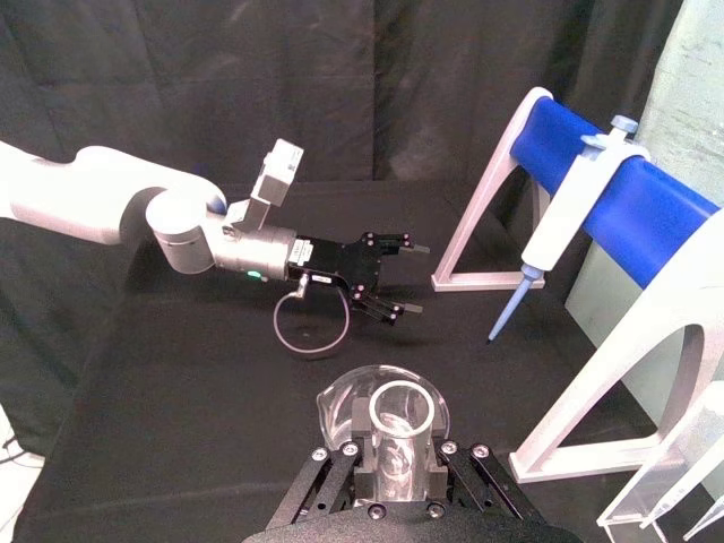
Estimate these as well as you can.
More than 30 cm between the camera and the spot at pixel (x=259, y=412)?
yes
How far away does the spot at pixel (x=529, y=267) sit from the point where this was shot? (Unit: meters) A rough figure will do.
roughly 0.40 m
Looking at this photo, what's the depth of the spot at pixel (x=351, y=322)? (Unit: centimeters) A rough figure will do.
roughly 57 cm
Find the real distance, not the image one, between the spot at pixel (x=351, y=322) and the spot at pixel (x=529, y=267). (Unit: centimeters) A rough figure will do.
roughly 24 cm
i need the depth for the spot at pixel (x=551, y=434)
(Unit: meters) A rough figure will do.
roughly 0.38 m
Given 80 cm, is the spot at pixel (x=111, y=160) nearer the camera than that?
yes
